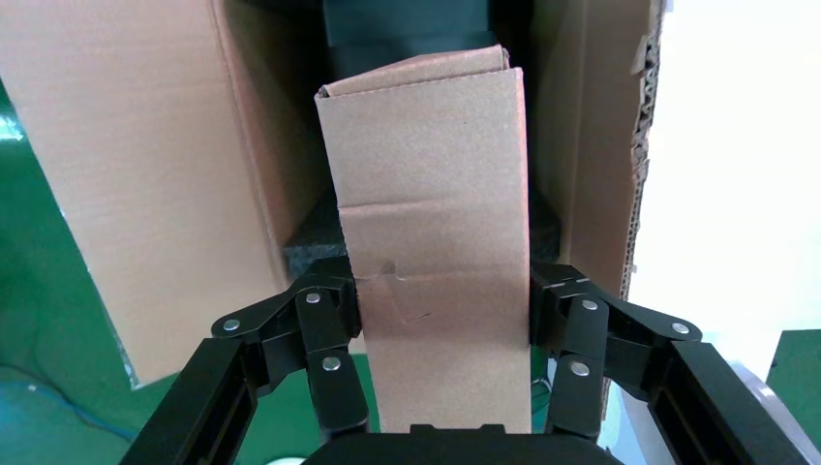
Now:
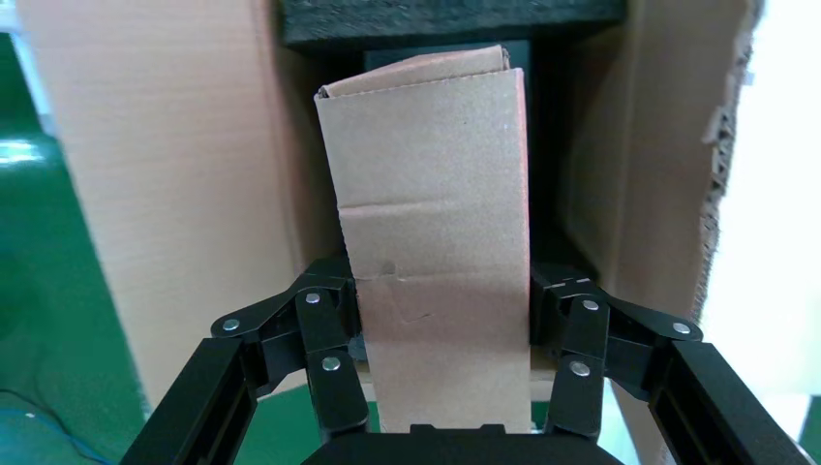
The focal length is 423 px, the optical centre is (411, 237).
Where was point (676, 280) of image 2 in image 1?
[616, 213]
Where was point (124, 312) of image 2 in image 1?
[95, 267]
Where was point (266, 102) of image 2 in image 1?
[221, 55]
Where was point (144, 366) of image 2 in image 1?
[120, 320]
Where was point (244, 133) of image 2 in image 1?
[201, 87]
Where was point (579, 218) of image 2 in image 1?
[544, 167]
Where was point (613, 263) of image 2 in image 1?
[570, 206]
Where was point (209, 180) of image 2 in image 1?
[169, 136]
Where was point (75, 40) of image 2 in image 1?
out of view
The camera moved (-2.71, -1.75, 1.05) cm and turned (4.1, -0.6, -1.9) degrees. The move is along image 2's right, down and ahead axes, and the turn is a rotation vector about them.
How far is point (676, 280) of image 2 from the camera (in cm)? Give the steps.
In image 1: (616, 213)
Lens distortion: small
Without the rotation = (616, 213) rotated by (-4.1, 0.6, 1.9) degrees = (621, 250)
Parallax in x = 621 − 676 = -55 px
Pixels from centre = 621 − 411 = 210 px
Depth = (focal length × move right − pixels from centre × move ahead) ÷ parallax = (423 × (-2.71) − 210 × 1.05) ÷ (-55) = (-1146.33 − 220.5) ÷ (-55) = -1366.83 ÷ (-55) = 24.9 cm
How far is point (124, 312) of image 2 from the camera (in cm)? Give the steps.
In image 1: (95, 267)
Lens distortion: small
Without the rotation = (95, 267) rotated by (-4.1, 0.6, 1.9) degrees = (98, 287)
Parallax in x = 98 − 124 = -26 px
Pixels from centre = 98 − 411 = -313 px
Depth = (focal length × move right − pixels from centre × move ahead) ÷ parallax = (423 × (-2.71) − (-313) × 1.05) ÷ (-26) = (-1146.33 − (-328.65)) ÷ (-26) = -817.68 ÷ (-26) = 31.4 cm
